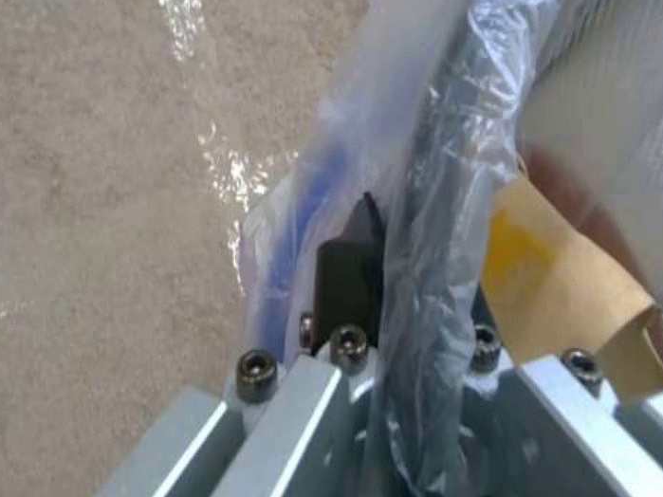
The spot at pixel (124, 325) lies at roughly 0.393 m from the camera.
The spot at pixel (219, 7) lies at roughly 0.489 m from the camera.
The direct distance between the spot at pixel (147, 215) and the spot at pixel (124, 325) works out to 0.075 m.
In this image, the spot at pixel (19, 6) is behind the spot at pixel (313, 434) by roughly 0.336 m.
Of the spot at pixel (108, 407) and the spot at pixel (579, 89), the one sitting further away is the spot at pixel (108, 407).
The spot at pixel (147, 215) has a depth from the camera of 0.418 m.
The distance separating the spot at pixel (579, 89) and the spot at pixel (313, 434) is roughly 0.144 m.
